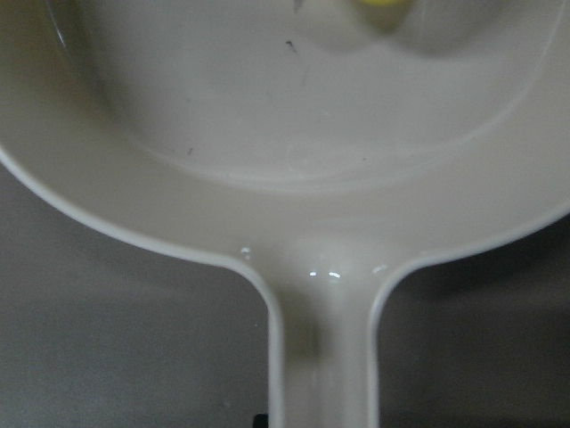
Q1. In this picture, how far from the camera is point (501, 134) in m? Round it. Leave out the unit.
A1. 0.16

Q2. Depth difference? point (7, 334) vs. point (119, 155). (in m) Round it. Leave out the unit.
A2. 0.03

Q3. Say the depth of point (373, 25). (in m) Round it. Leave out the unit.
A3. 0.16

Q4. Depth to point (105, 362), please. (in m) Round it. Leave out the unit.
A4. 0.19

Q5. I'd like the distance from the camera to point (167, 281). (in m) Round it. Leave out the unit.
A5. 0.18

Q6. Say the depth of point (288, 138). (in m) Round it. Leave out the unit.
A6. 0.17

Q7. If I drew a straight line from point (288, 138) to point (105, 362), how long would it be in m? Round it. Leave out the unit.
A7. 0.13

